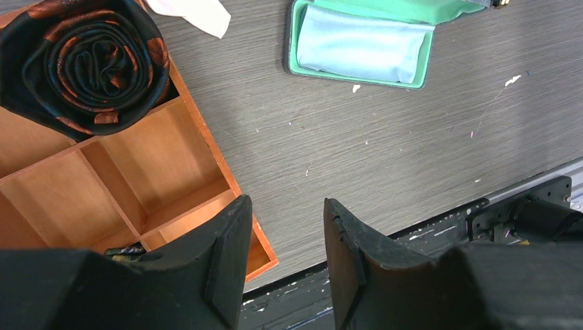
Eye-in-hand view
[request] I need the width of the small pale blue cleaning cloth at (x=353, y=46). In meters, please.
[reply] 0.058 m
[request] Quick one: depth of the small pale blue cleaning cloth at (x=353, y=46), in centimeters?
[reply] 30.4 cm
